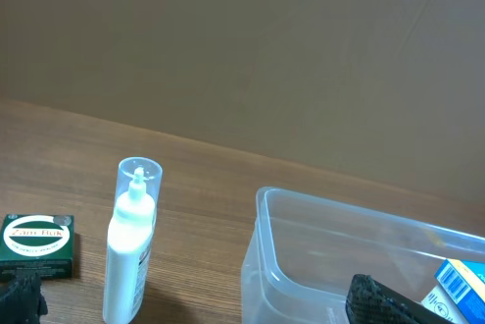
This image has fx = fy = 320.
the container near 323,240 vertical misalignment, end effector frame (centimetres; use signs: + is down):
13.0
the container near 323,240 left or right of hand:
right
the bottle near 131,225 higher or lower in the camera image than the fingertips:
higher
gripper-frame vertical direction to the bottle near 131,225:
down
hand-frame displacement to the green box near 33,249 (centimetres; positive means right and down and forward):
(-14.1, 10.6, 14.9)
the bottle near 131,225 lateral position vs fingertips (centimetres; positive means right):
-4.2
